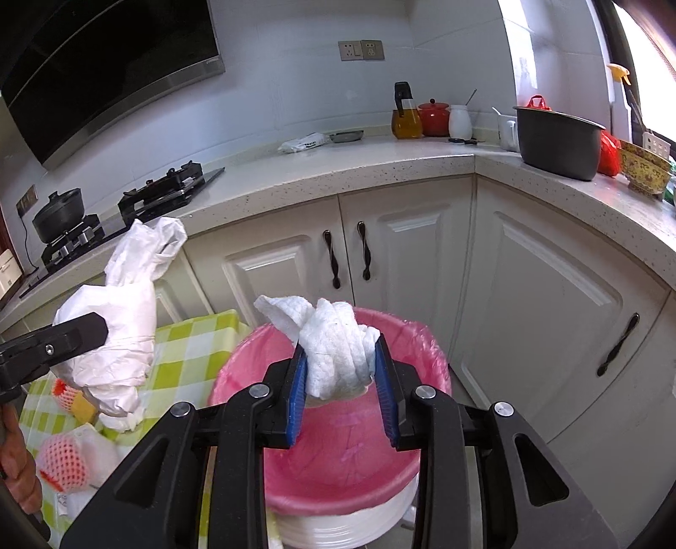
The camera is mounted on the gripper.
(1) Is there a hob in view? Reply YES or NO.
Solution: YES
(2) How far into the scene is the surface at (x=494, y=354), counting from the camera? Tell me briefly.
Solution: That's 567mm.
